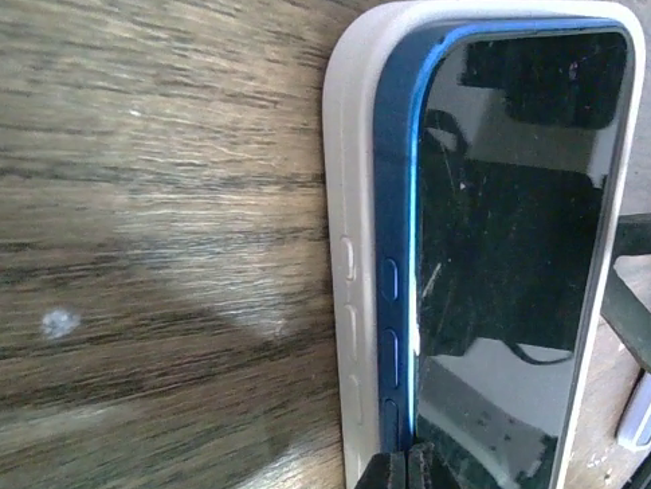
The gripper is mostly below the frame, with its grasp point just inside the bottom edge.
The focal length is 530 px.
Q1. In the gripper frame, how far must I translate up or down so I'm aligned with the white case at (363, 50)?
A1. 71 millimeters up.

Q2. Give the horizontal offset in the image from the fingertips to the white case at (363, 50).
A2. 6 millimeters to the left.

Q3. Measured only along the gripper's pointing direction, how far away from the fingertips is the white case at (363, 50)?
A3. 6 millimeters.

